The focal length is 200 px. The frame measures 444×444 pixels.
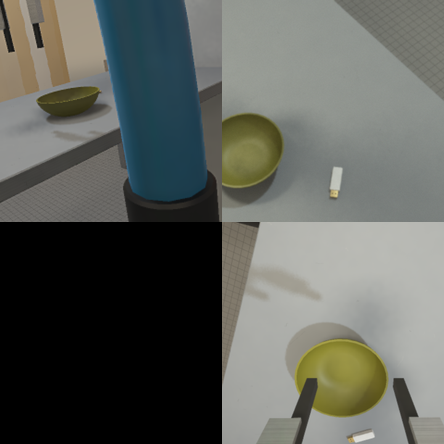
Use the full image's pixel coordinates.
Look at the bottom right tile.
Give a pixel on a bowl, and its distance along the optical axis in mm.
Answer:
(343,376), 333 mm

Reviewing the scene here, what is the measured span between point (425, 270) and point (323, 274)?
14.1cm

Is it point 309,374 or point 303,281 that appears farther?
point 309,374

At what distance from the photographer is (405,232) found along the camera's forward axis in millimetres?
244

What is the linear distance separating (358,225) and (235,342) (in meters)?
0.256

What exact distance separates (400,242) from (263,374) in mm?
299

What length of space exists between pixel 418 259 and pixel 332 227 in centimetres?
12.1

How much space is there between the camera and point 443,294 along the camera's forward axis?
0.266 m

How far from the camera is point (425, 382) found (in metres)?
0.325

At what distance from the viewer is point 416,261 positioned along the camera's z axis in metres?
0.255

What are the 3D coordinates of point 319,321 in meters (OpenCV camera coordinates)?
(-0.019, -0.017, 0.304)

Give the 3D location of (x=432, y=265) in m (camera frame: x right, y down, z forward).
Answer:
(0.138, -0.093, 0.254)

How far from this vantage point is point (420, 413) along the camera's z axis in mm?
351

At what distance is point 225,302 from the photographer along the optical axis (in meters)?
1.286

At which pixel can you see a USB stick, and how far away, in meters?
[361,436], 0.377 meters

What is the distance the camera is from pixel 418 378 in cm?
32.4

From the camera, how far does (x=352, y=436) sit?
38.1cm
